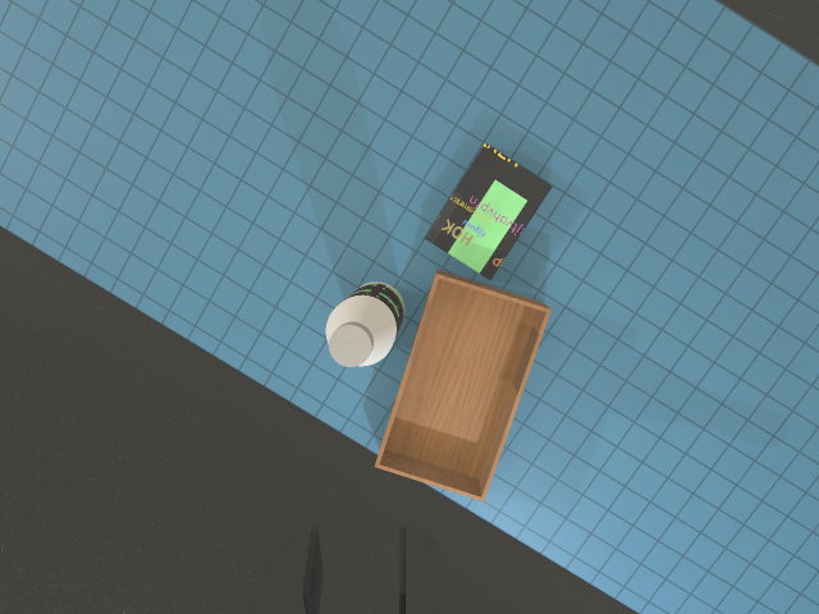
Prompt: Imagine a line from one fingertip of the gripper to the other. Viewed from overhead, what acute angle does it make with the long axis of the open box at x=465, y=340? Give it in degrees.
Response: about 72°

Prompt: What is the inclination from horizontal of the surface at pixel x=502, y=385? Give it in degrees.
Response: about 1°

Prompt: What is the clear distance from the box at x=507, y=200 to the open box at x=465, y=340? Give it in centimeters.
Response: about 0.6 cm

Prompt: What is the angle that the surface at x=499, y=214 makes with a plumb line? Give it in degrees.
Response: about 90°

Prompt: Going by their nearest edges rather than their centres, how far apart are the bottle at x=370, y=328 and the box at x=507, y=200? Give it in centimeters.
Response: about 5.6 cm

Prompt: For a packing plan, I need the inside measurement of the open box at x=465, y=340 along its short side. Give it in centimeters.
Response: about 9.9 cm

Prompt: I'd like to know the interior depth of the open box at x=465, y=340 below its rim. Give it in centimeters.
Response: about 4.0 cm

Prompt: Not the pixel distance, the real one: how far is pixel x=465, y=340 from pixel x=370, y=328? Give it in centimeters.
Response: about 16.6 cm

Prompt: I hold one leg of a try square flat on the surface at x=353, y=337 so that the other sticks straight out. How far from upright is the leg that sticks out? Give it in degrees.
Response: about 0°

